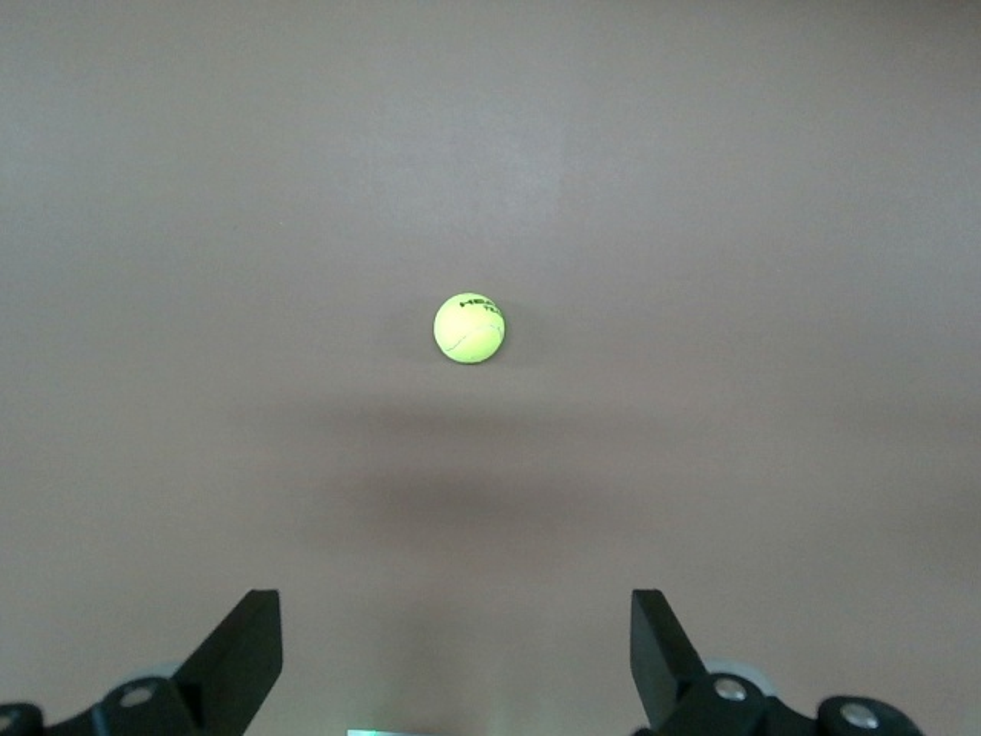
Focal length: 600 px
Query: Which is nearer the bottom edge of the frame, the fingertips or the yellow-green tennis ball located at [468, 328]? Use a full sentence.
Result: The fingertips are nearer the bottom of the frame than the yellow-green tennis ball located at [468, 328].
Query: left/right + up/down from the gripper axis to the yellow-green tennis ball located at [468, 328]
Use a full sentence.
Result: Aligning the claw with the yellow-green tennis ball located at [468, 328] in the gripper's frame takes 1 inch to the left and 3 inches up.
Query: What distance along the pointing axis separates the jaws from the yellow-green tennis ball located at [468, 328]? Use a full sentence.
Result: The remaining forward travel before the fingers are even with the yellow-green tennis ball located at [468, 328] is 15 inches.
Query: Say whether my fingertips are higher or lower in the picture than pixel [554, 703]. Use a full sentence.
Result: The fingertips are higher in the picture.
